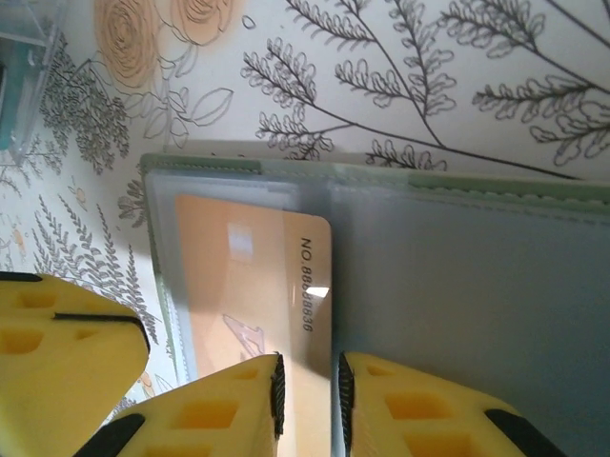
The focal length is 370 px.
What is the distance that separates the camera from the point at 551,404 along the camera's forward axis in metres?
0.074

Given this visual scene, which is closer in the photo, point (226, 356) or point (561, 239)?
point (561, 239)

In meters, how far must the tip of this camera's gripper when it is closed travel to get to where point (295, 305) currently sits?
0.017

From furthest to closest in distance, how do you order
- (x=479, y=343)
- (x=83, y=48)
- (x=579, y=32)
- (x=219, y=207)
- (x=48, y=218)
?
1. (x=48, y=218)
2. (x=83, y=48)
3. (x=219, y=207)
4. (x=479, y=343)
5. (x=579, y=32)

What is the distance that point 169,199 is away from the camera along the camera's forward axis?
5.30 inches

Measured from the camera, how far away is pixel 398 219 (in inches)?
3.27

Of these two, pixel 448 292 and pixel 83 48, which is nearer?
pixel 448 292

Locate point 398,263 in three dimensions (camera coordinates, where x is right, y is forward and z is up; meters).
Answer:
(0.021, 0.085, -0.008)

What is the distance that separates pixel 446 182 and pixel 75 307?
0.104 m

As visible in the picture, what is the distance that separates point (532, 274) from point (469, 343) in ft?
0.067

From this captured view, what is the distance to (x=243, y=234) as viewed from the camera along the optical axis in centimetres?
10.9

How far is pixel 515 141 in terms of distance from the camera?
6.8 centimetres

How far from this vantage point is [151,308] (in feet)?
0.559

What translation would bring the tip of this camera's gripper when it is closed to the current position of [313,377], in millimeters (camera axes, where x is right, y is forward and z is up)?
(0, 10, -6)

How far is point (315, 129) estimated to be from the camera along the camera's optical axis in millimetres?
92

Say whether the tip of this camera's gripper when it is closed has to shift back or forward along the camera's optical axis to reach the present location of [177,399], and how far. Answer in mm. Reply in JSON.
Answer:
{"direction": "back", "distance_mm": 26}

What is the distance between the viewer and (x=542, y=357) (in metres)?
0.073

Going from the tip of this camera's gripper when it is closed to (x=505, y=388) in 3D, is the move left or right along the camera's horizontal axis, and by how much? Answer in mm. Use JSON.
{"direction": "right", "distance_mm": 41}

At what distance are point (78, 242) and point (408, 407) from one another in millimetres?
195

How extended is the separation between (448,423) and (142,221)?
0.136m

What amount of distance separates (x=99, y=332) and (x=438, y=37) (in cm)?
10.7

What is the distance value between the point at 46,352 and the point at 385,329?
8.1 centimetres

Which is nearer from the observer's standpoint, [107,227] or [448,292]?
[448,292]

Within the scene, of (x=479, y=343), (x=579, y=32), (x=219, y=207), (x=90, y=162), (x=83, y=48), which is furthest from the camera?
(x=90, y=162)

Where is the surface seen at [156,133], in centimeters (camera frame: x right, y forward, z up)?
(-5.4, 13.2, 3.4)

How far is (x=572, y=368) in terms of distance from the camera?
0.070m

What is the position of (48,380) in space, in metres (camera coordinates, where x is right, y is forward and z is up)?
(-0.059, 0.083, -0.035)
